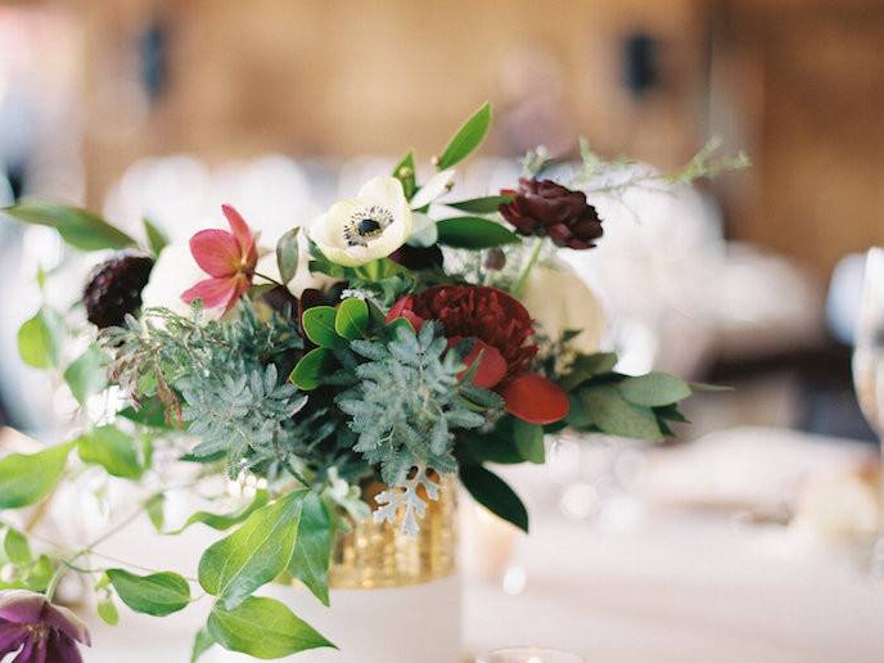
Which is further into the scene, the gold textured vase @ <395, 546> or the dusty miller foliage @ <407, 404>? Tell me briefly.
The gold textured vase, by depth.

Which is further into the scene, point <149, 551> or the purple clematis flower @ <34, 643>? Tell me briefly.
Point <149, 551>, by depth.

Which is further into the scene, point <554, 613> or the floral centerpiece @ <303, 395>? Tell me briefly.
Point <554, 613>, by depth.

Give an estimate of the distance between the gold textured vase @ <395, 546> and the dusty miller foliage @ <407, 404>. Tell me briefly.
Around 16.6 cm, point to point.

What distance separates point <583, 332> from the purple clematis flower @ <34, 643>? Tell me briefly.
I'd say 33.2 cm.

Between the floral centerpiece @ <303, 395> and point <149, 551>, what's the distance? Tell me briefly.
Straight line: 45.4 cm.

